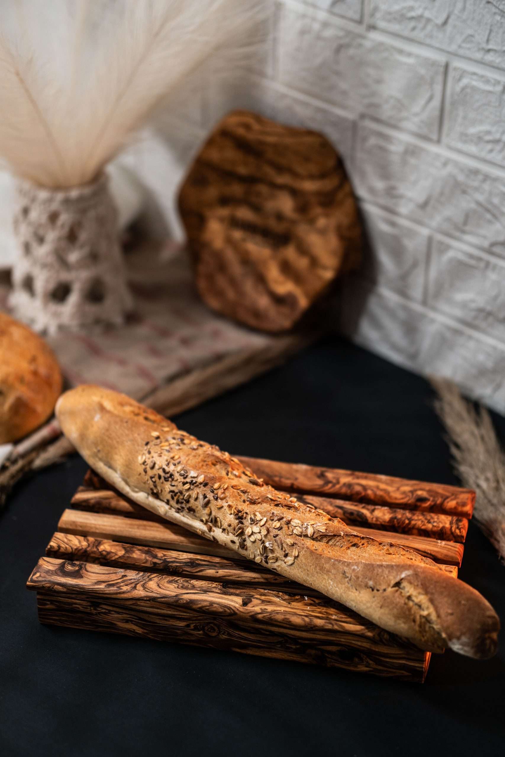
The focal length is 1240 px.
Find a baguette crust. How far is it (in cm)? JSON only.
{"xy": [271, 525], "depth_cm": 103.8}
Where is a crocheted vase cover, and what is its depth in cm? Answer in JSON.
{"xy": [68, 258], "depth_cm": 139.3}
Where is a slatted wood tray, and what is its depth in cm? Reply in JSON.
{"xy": [233, 588], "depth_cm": 105.2}
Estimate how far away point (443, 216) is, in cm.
129.2
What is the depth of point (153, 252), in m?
1.638
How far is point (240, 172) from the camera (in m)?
1.455
